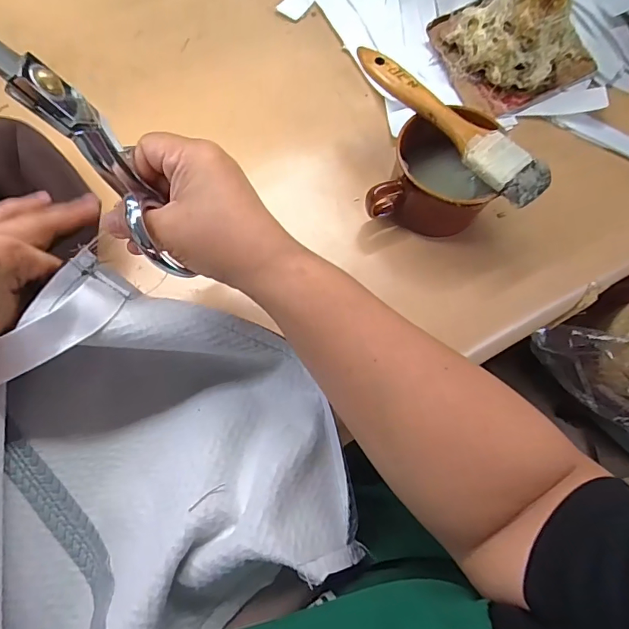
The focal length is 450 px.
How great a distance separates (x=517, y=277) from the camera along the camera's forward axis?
373 millimetres

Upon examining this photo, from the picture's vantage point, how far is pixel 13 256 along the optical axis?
0.782 feet

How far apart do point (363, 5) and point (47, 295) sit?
414 millimetres

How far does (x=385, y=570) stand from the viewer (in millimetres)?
289

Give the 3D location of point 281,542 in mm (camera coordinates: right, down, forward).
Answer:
(-19, 121, 244)

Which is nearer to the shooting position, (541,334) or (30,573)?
(30,573)

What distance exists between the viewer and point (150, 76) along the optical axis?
0.41m

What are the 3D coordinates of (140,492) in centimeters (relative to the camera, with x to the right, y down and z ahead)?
(-11.1, 11.3, 28.2)

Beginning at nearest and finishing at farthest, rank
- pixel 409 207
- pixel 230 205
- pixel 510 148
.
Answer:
1. pixel 230 205
2. pixel 510 148
3. pixel 409 207

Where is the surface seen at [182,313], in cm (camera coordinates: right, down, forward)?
(-8.4, -0.1, 27.7)

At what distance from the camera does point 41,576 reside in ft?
0.86

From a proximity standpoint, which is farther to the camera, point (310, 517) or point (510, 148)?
point (510, 148)

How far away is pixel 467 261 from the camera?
377 mm

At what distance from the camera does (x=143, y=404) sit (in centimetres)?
30.9

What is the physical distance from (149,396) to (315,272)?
0.16 metres

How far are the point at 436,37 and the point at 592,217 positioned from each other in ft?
0.72

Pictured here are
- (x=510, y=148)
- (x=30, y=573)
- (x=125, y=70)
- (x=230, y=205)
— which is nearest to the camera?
(x=230, y=205)

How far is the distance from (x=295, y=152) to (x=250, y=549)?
0.32 metres

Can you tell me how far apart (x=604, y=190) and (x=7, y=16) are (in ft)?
1.89

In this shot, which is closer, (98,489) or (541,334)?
(98,489)

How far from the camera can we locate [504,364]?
2.167ft

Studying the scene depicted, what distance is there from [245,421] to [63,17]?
438 mm

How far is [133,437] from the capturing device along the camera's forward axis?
0.30 metres
